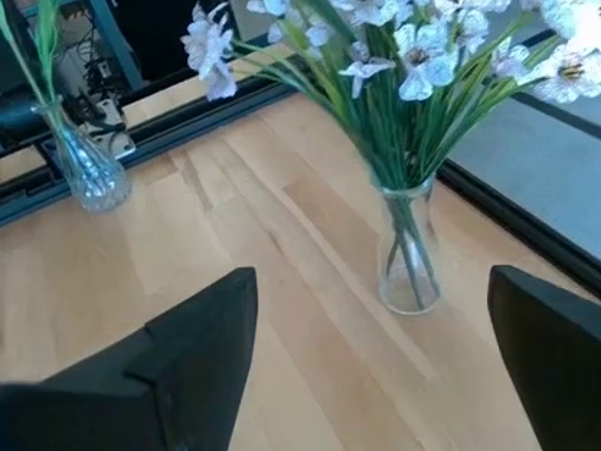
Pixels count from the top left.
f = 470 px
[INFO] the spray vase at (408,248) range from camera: 367 millimeters.
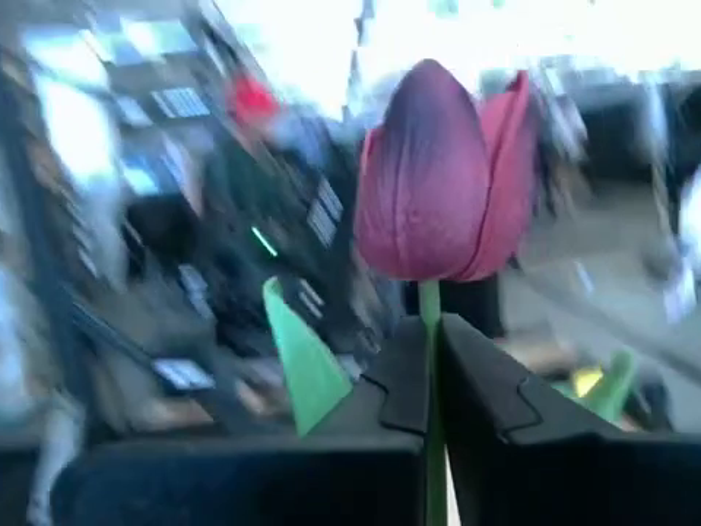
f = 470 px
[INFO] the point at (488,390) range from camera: 68 millimeters.
